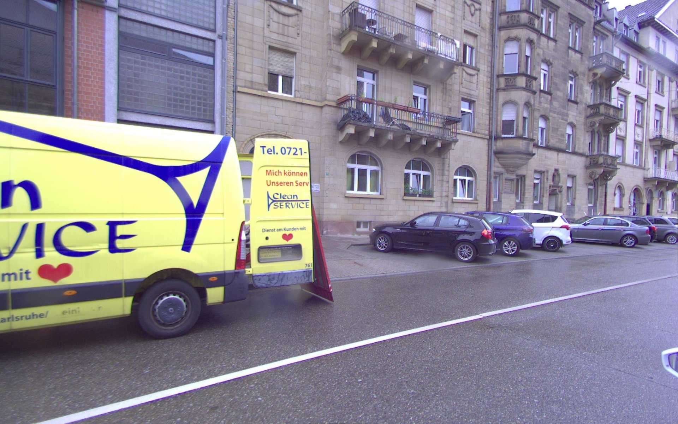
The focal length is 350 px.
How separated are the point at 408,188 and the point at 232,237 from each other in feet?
46.0

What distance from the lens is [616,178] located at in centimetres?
2985

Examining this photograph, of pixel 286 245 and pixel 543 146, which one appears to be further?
pixel 543 146

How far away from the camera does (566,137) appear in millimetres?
26124

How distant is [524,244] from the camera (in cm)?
1197

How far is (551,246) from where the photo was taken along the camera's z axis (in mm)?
13900

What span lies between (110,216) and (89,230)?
0.78 ft

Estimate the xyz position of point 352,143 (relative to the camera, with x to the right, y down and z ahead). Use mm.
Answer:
(504, -3041, 15515)

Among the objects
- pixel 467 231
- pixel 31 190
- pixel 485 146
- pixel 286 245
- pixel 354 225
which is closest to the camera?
pixel 31 190

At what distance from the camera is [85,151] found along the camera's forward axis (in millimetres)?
3732

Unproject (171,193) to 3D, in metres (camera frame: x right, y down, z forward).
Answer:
(-2.01, -0.24, 4.12)

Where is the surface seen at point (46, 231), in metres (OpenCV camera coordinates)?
(-2.95, 0.16, 3.48)

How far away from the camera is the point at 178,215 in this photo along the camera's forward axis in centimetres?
416

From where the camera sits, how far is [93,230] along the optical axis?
3.68m

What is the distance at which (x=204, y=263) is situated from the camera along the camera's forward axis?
14.0 ft

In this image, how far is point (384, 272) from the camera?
8.56 metres

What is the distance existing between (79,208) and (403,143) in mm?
14822

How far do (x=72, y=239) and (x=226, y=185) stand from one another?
168cm

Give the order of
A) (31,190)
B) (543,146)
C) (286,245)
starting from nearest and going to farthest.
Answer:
1. (31,190)
2. (286,245)
3. (543,146)

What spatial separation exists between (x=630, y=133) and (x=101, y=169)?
39964mm

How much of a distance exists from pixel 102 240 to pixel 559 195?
2832 cm

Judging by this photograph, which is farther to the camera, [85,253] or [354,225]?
[354,225]

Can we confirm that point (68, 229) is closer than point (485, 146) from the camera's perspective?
Yes
